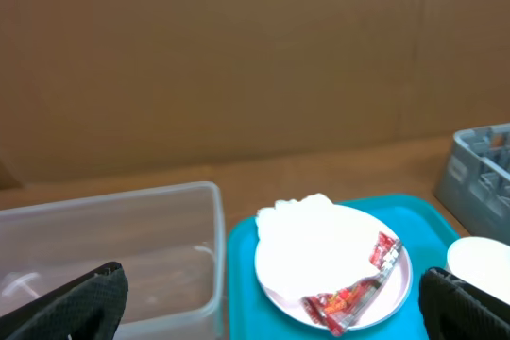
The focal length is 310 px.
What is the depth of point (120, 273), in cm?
9.2
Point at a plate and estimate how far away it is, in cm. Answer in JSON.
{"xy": [385, 303], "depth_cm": 34.2}
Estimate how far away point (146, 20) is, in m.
0.465
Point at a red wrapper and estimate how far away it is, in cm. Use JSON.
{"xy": [333, 308], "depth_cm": 32.3}
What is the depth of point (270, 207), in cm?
45.8
